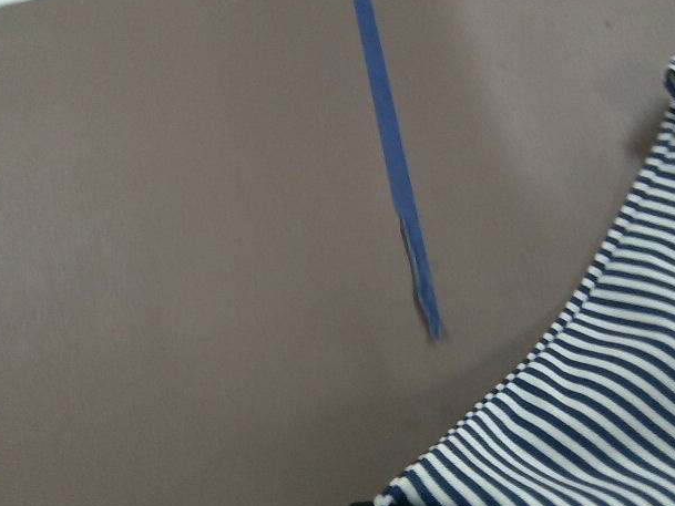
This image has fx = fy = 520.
**Need depth of the spot at pixel (197, 330) from the camera.
(a) 233 millimeters
(b) 405 millimeters**
a

**Is the spot at pixel (417, 427) farther from the camera than the spot at pixel (559, 49), or is it the other way around?
(a) the spot at pixel (417, 427)
(b) the spot at pixel (559, 49)**
b

**Need depth of the spot at pixel (449, 213) from the camera.
(a) 237 millimeters
(b) 125 millimeters**
a

**Can you estimate how far the spot at pixel (596, 320) is from the spot at pixel (449, 213)?
(a) 40 millimeters
(b) 76 millimeters**
b

**So how far away from us is the spot at pixel (631, 219) in this picture?
(a) 126 millimeters
(b) 40 millimeters
(c) 222 millimeters
(d) 71 millimeters**
c

